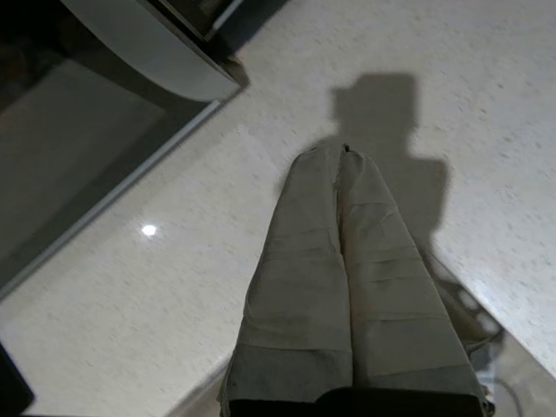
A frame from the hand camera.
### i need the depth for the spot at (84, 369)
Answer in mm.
460 mm

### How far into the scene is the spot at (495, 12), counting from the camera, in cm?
38.3 cm

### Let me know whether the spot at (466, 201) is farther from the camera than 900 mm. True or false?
false

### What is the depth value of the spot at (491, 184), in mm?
377 mm

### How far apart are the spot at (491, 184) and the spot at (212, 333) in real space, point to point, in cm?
27.2 cm

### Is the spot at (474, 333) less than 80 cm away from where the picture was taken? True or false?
true

